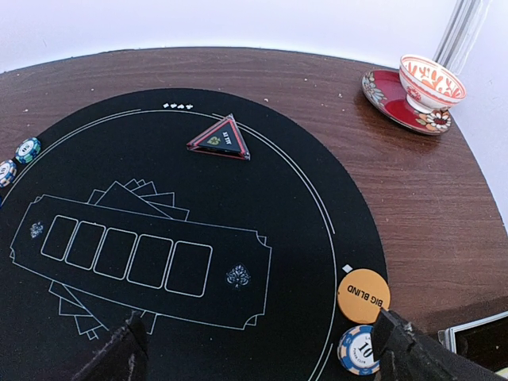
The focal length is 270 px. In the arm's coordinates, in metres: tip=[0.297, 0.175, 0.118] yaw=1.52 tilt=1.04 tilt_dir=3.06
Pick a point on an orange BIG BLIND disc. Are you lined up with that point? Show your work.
Orange BIG BLIND disc: pixel (363, 291)
Going straight down, the gripper lands at: (257, 345)
Offset right in the image: about 0.089 m
Offset up in the image: about 0.038 m
Image right, in the arm's axes = (cos(yaw), sin(yaw)) = (cos(1.52), sin(1.52)) = (0.051, 0.999)
Image up, in the arm's axes = (-sin(yaw), cos(yaw)) = (-0.999, 0.051)
Move = offset right * image right + offset up * image up = 0.089 * (0.051, 0.999) + 0.038 * (-0.999, 0.051) = (-0.033, 0.091) m
Target = tip + move = (0.297, 0.175) + (-0.033, 0.091) = (0.264, 0.266) m
Distance to move = sqrt((-0.033)^2 + 0.091^2) = 0.097 m
Lined up (within 0.02 m)? 0.097 >= 0.02, so no
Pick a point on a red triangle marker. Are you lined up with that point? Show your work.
Red triangle marker: pixel (223, 139)
Going straight down, the gripper lands at: (257, 345)
Offset right in the image: about -0.035 m
Offset up in the image: about 0.203 m
Image right, in the arm's axes = (cos(yaw), sin(yaw)) = (cos(1.52), sin(1.52)) = (0.051, 0.999)
Image up, in the arm's axes = (-sin(yaw), cos(yaw)) = (-0.999, 0.051)
Move = offset right * image right + offset up * image up = -0.035 * (0.051, 0.999) + 0.203 * (-0.999, 0.051) = (-0.205, -0.025) m
Target = tip + move = (0.297, 0.175) + (-0.205, -0.025) = (0.092, 0.150) m
Distance to move = sqrt((-0.205)^2 + (-0.025)^2) = 0.207 m
Lined up (within 0.02 m)? 0.207 >= 0.02, so no
